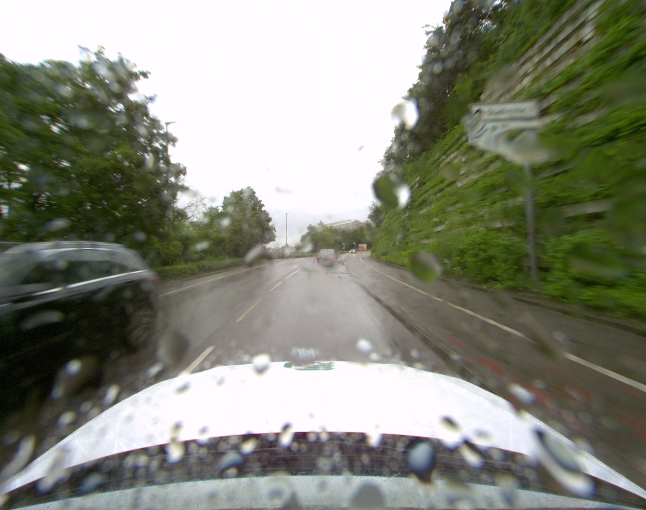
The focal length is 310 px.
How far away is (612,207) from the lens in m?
6.57

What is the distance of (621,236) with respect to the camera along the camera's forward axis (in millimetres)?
6147

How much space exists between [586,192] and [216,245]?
21.1m

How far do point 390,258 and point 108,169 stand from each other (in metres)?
17.4

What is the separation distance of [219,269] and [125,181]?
34.4 ft

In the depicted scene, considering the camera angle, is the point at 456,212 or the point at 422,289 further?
the point at 456,212

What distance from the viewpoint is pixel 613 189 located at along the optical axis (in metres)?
6.40

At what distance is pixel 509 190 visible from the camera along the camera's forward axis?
387 inches

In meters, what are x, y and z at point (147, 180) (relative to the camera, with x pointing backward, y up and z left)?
(-9.54, 2.39, 5.67)

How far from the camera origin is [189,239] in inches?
728

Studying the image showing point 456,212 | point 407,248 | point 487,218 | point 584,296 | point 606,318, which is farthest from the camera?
point 407,248

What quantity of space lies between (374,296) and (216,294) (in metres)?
5.07

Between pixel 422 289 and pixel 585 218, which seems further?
pixel 422 289

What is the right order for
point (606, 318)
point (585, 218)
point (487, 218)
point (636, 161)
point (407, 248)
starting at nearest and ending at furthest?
point (606, 318), point (636, 161), point (585, 218), point (487, 218), point (407, 248)

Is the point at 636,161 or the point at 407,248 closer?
the point at 636,161

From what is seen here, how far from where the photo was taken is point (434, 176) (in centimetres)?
2193

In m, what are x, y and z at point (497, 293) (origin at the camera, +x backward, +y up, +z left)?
(-7.67, -0.89, -4.11)

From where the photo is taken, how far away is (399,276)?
13.2 m

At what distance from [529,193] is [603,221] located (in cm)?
204

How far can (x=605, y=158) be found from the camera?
22.1 ft

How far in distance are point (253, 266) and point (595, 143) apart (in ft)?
75.9

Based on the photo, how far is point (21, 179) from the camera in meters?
6.19

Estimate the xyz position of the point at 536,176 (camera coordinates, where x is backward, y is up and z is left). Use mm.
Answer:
(-8978, 2178, -5927)
